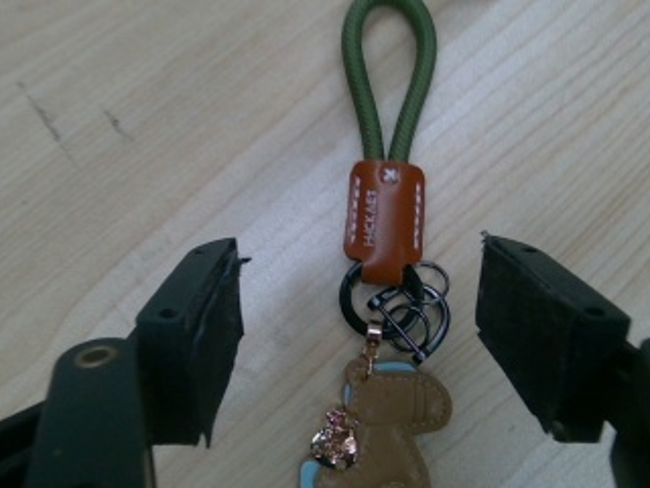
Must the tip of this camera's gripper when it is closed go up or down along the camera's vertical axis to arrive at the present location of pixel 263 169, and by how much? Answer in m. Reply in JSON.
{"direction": "up", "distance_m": 0.034}

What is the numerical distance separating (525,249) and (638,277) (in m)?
0.083

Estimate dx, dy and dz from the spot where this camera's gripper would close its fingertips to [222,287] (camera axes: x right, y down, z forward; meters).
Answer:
(-0.027, 0.001, -0.026)

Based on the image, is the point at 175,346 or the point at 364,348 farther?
the point at 364,348

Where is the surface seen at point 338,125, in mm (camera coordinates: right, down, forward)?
(5, -42, 157)

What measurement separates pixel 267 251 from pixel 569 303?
0.102m

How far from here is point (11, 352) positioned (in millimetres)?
155

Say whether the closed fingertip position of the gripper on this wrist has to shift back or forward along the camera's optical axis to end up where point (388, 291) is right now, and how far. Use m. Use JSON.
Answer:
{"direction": "forward", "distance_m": 0.031}

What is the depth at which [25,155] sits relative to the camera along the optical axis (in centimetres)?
16.1

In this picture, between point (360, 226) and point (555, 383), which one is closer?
point (555, 383)

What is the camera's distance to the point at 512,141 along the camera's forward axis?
15.3cm

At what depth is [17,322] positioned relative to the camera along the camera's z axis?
0.510 feet

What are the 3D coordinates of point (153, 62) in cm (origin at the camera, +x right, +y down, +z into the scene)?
(-6.4, -6.8, 16.3)

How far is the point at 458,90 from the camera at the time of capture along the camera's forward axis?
0.156 m

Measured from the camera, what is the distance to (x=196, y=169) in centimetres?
15.8

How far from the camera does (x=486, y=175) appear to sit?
0.501 ft

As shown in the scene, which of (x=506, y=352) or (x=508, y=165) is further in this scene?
(x=508, y=165)

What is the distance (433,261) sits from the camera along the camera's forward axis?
151mm

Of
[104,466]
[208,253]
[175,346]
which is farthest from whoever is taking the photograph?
[208,253]

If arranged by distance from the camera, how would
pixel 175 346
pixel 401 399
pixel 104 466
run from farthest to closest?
pixel 401 399
pixel 175 346
pixel 104 466

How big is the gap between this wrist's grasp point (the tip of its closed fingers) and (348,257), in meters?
0.031

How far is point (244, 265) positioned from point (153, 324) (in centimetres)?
8.6

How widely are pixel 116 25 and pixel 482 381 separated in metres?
0.184

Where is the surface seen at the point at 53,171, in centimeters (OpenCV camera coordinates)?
(-10.1, -2.7, 16.0)

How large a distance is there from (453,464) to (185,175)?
13.4 cm

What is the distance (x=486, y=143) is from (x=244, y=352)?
110 mm

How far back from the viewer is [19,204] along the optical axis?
0.524ft
